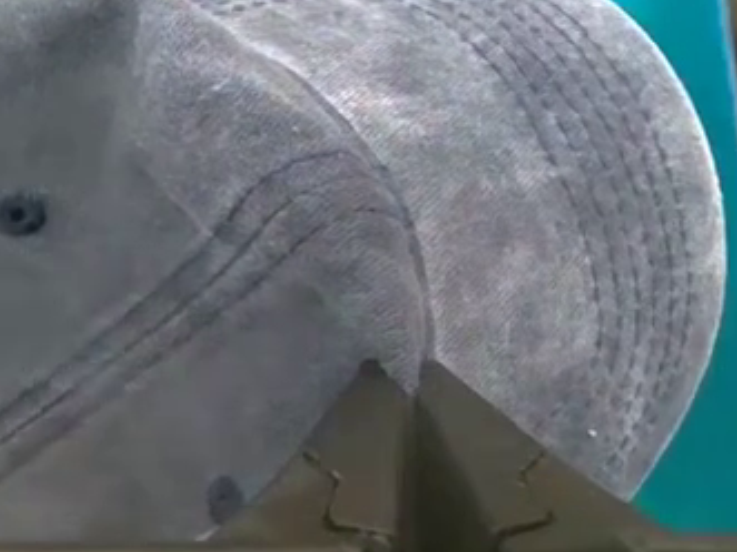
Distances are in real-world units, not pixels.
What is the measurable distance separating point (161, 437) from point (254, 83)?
0.054 m

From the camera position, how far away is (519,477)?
71 mm

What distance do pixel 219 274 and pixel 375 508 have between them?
0.050 metres

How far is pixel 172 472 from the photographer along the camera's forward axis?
10.6 cm

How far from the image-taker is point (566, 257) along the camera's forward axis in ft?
0.406

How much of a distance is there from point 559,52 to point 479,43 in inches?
0.56

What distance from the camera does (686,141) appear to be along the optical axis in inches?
5.00

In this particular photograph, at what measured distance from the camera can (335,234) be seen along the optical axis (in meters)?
0.103

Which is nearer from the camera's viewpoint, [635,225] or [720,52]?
[635,225]

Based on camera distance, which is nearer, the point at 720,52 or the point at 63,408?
the point at 63,408

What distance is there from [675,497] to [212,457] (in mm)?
129

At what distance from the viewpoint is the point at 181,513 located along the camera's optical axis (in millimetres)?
107

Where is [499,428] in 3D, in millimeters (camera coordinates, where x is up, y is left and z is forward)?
(-17, -15, 82)

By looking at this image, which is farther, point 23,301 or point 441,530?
point 23,301

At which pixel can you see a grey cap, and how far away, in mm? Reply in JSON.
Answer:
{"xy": [292, 219], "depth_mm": 103}

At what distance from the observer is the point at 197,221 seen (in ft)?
0.339

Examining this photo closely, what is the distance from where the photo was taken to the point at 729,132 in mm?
190

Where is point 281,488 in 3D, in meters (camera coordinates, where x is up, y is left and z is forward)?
(-0.020, 0.008, 0.066)
